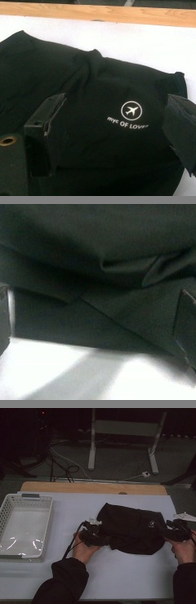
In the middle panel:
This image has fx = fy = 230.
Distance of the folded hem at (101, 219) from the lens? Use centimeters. approx. 15.5 centimeters
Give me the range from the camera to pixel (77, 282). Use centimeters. approx. 14.8 centimeters
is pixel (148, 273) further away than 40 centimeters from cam no
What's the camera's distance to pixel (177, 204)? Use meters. approx. 0.190 meters
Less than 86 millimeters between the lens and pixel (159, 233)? no
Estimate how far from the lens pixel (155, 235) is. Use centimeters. approx. 16.9 centimeters
